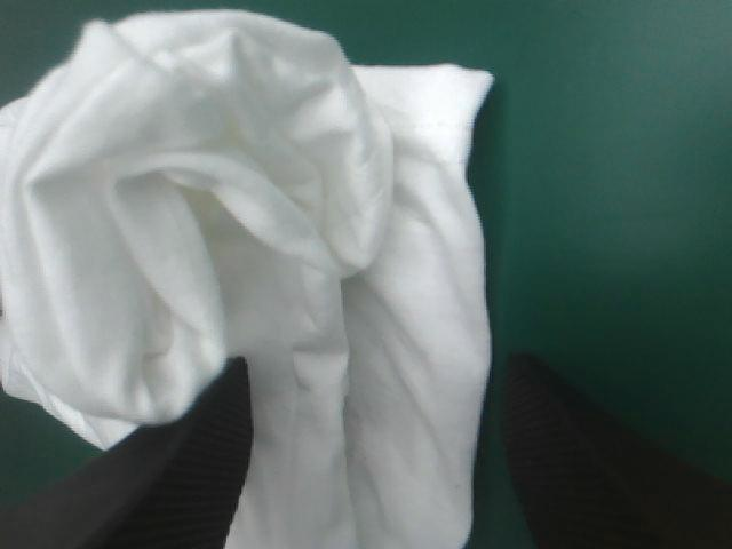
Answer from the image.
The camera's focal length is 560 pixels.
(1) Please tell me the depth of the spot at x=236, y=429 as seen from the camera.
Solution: ~11.0 cm
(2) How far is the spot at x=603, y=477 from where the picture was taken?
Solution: ~7.5 cm
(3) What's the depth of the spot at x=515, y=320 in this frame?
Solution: ~12.0 cm
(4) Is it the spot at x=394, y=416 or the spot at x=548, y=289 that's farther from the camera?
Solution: the spot at x=394, y=416
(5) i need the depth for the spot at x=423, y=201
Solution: ~12.2 cm
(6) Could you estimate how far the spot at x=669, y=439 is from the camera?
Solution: ~10.6 cm
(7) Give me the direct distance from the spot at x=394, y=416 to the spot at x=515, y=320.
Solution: ~3.9 cm
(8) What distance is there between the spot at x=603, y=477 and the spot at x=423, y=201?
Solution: ~6.5 cm
